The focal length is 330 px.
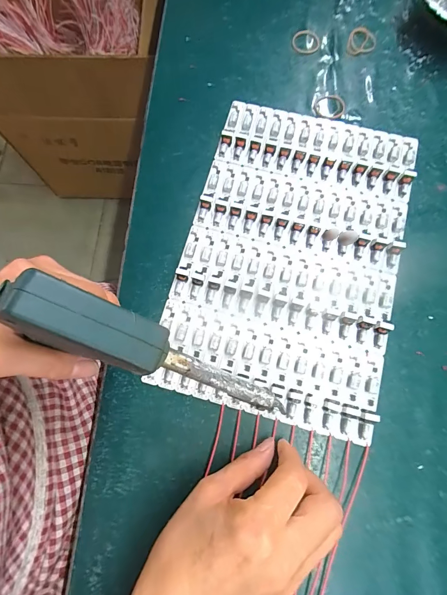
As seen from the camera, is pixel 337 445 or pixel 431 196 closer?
pixel 337 445

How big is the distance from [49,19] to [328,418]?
1.13 metres

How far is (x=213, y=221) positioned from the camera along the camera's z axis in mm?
312

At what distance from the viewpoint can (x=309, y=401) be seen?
269 mm

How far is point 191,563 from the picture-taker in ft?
0.61

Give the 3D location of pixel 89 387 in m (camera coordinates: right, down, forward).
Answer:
(-0.134, 0.091, 0.328)

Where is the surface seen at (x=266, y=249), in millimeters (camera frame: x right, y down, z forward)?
(40, -45, 306)

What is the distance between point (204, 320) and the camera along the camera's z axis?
0.952 feet

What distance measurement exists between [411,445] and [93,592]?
26.6cm

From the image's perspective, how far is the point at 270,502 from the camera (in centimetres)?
19.1

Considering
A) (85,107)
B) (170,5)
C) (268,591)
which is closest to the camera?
(268,591)

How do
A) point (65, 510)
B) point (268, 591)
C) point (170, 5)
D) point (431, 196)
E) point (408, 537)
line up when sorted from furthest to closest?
1. point (170, 5)
2. point (431, 196)
3. point (65, 510)
4. point (408, 537)
5. point (268, 591)

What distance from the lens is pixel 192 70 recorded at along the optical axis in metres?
0.36

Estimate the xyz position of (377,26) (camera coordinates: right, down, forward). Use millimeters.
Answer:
(178, -313, 377)

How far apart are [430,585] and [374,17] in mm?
559

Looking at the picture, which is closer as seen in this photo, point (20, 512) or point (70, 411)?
point (20, 512)

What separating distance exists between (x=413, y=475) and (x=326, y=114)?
1.136 feet

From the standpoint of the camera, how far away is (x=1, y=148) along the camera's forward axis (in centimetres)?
118.9

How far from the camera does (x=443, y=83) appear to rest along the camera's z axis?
1.156ft

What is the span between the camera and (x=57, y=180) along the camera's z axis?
40.81 inches

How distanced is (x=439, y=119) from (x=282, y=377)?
315mm

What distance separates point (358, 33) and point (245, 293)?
0.33 m

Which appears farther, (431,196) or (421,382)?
(431,196)
